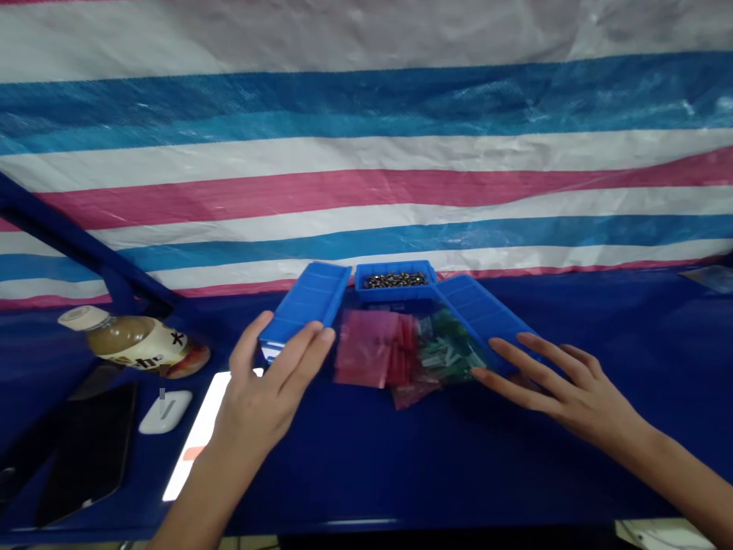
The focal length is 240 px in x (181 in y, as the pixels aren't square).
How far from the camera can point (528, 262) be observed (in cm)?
47.9

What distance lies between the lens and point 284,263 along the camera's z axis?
48.3 cm

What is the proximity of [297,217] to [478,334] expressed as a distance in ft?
1.143

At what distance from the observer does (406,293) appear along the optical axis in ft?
1.458

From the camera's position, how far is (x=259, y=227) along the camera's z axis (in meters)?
0.405

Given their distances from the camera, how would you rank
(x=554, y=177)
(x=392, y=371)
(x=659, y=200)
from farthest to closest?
(x=659, y=200), (x=554, y=177), (x=392, y=371)

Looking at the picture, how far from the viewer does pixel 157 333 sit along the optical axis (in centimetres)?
31.4

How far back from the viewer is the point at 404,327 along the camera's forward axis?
354mm

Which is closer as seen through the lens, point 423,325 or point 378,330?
point 378,330

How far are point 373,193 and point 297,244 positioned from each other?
0.180 metres

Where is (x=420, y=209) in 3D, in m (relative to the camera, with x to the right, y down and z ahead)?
(0.096, -0.151, 0.419)

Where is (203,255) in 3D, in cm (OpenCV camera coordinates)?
(-29.9, -4.8, 45.5)

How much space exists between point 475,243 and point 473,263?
0.056 metres

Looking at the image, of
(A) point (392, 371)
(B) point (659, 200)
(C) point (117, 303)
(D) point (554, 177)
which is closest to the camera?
(A) point (392, 371)

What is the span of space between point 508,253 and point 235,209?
50.0cm

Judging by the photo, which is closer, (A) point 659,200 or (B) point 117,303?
(A) point 659,200

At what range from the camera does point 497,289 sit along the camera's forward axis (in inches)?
21.09

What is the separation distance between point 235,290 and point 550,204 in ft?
2.059

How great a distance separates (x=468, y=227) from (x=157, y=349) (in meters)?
0.543

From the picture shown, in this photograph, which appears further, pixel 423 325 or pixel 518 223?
pixel 518 223

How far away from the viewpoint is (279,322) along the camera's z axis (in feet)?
0.734

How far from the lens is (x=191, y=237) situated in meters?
0.414

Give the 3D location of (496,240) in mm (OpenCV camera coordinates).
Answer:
(256, -90, 464)
